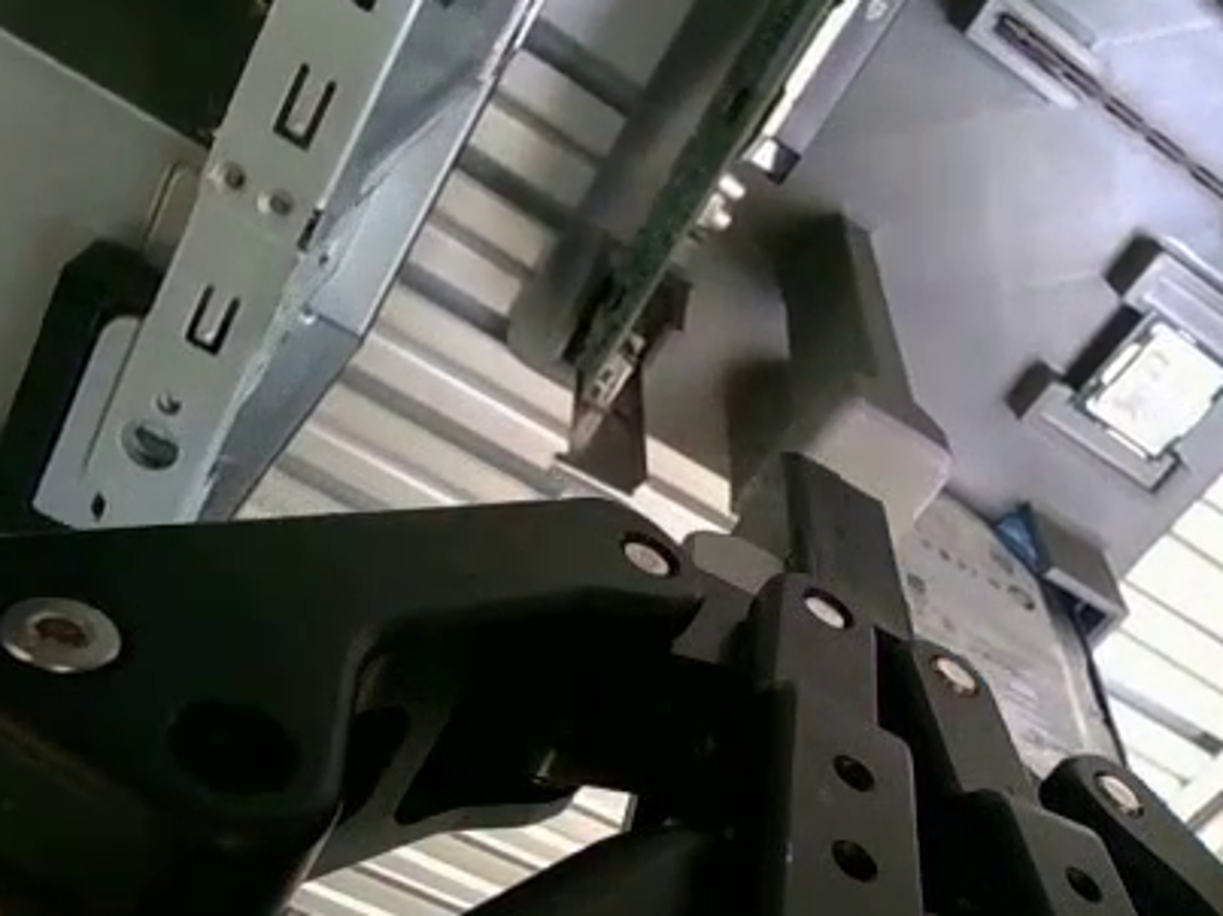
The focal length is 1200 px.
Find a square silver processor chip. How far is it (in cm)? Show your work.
Pixel: (1163, 383)
Edge pixels: (1118, 435), (1193, 344)
Size in pixels = sqrt((1193 - 1118)^2 + (435 - 344)^2) = 118 px
Real size: about 3.4 cm
Depth = focal length * real size / size in pixels = 1200 * 3.4 / 118 = 34.6 cm
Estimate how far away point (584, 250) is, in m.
0.35
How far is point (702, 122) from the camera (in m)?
0.30
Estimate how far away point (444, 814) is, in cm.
10.0
